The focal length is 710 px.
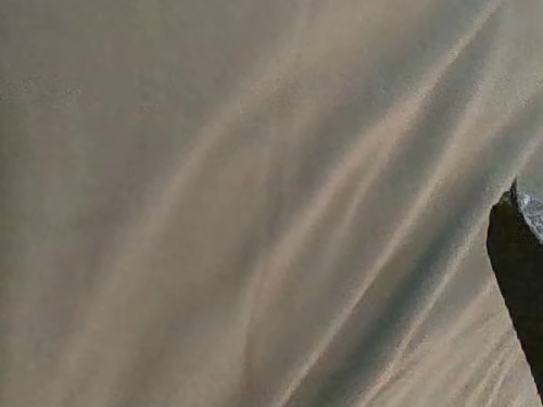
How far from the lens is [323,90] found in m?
0.215

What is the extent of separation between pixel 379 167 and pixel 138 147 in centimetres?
10.0

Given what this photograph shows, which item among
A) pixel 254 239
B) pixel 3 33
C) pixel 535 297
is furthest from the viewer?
pixel 254 239

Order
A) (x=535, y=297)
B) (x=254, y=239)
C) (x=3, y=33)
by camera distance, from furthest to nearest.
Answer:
(x=254, y=239), (x=3, y=33), (x=535, y=297)

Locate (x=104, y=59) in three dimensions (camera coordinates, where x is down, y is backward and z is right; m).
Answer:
(-0.033, -0.161, -0.039)

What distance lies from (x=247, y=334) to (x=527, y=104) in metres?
0.151

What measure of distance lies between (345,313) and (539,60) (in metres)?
0.125

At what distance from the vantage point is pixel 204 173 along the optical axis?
0.633 feet

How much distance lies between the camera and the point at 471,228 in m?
0.291

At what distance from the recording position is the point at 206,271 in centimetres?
20.9

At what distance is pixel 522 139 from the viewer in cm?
30.4

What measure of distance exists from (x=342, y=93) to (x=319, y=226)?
4.4 centimetres

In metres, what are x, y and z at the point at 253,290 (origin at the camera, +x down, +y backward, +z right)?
(0.028, -0.227, -0.007)

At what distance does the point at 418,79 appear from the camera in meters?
0.239

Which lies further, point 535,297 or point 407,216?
point 407,216

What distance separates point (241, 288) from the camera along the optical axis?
8.74 inches

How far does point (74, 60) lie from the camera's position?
6.13 inches

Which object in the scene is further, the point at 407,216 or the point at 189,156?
the point at 407,216

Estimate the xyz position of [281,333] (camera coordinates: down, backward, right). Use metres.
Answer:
(0.045, -0.243, 0.003)

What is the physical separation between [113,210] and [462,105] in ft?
0.462

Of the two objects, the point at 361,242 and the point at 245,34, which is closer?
the point at 245,34

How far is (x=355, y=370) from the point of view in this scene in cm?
27.7
